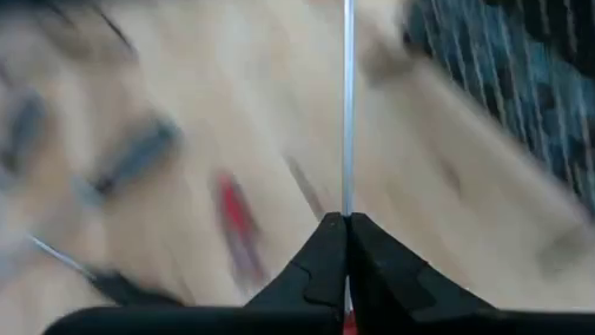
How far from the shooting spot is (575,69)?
273mm

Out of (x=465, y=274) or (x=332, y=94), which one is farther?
(x=332, y=94)

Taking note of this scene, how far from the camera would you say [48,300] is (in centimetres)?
29.2

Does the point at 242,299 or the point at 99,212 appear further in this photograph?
the point at 99,212

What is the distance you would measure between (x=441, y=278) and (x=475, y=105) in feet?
1.260

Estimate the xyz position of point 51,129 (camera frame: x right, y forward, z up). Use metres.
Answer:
(-0.241, 0.378, 0.038)

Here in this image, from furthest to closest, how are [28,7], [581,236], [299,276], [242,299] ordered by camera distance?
[28,7], [581,236], [242,299], [299,276]

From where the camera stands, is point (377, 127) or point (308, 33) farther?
point (308, 33)

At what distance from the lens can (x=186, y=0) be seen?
0.496m

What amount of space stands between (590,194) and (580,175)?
0.018 metres

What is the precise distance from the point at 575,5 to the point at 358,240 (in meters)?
0.275

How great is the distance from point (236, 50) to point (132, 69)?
0.384 ft

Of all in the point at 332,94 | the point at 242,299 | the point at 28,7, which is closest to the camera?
the point at 242,299

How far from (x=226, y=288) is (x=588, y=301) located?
29.2 centimetres

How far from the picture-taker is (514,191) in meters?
0.353

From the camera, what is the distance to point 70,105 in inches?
15.55

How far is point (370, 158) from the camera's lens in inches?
14.51

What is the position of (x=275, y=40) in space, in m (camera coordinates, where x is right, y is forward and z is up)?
(-0.027, 0.457, 0.153)

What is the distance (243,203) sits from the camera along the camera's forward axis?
33.7 centimetres

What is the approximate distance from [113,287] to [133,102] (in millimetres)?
199

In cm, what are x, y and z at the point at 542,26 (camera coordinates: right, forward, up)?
(18.5, 27.7, 10.6)

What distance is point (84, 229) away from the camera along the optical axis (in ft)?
1.060

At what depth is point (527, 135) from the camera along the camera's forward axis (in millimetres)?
340
